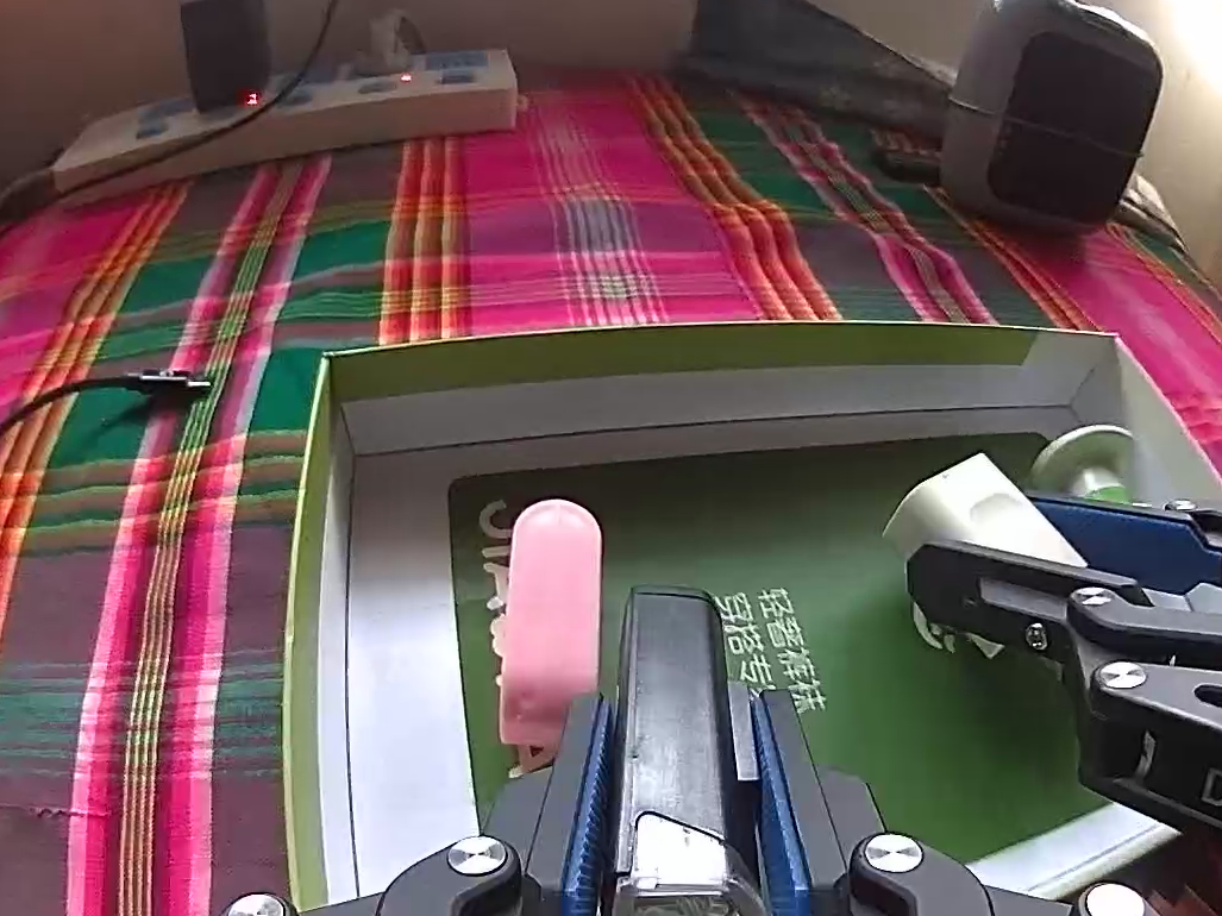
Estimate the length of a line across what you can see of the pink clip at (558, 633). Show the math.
Physical span ≈ 1.9 cm
Edge pixels: (496, 632), (600, 634)
Apparent span = √((600 - 496)² + (634 - 632)²) = 104 px
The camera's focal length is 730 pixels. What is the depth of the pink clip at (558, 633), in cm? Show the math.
Depth = focal length · physical span / apparent span = 730 · 1.9 / 104 = 13.3 cm
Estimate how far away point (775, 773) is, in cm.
9.6
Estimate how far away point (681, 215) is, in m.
0.28
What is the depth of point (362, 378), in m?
0.16
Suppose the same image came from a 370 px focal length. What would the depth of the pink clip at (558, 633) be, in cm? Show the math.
Depth = focal length · physical span / apparent span = 370 · 1.9 / 104 = 6.8 cm
